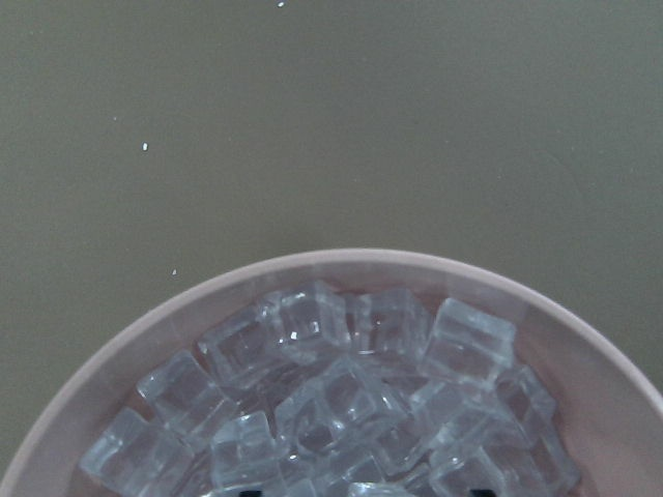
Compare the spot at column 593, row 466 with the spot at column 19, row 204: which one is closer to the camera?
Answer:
the spot at column 593, row 466
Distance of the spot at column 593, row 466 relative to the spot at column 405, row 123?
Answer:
about 15.9 cm
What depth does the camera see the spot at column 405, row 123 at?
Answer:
about 23.0 cm
